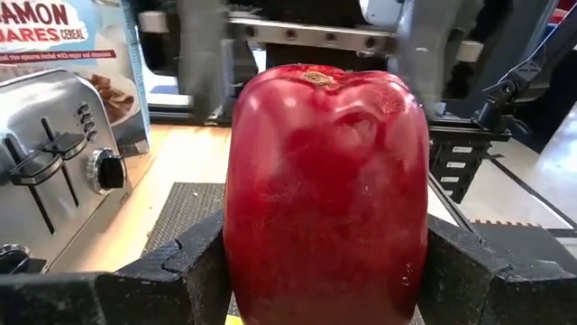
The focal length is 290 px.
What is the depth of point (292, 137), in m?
0.068
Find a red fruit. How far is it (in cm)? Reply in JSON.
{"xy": [325, 208], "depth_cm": 6.9}
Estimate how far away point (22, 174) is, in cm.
22.3
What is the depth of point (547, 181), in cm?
222.0
